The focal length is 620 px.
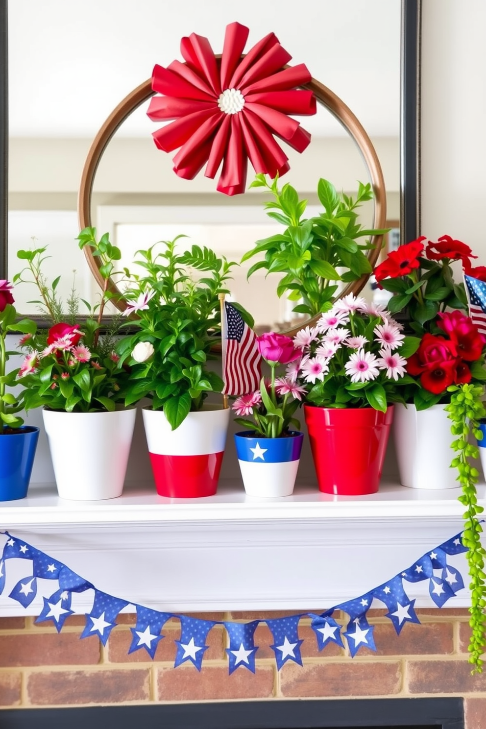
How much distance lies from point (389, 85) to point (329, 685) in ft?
3.72

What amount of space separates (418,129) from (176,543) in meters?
0.86

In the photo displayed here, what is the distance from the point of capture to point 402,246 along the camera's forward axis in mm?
1012

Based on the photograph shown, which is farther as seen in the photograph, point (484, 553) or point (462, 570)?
point (462, 570)

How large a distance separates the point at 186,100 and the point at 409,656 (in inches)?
43.9

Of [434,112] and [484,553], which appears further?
[434,112]

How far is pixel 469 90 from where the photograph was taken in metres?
1.16

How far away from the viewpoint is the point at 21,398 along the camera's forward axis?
1024mm

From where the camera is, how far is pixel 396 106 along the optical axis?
3.76 feet

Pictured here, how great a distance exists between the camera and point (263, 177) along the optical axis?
3.58 ft

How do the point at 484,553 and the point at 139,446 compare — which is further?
the point at 139,446

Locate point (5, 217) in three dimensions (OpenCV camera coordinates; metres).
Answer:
(-0.43, -0.26, 1.11)

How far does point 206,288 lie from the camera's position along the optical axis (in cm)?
107

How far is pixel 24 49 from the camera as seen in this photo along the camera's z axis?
111 cm

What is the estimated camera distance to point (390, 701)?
3.90 feet

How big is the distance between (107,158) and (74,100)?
12cm

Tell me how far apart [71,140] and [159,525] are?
700mm

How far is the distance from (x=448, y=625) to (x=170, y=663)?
21.1 inches

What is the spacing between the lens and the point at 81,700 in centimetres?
116

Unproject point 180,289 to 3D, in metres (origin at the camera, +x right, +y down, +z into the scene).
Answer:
(-0.11, -0.14, 1.12)

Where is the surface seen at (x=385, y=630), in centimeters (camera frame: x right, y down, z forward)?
(27, 51, 118)
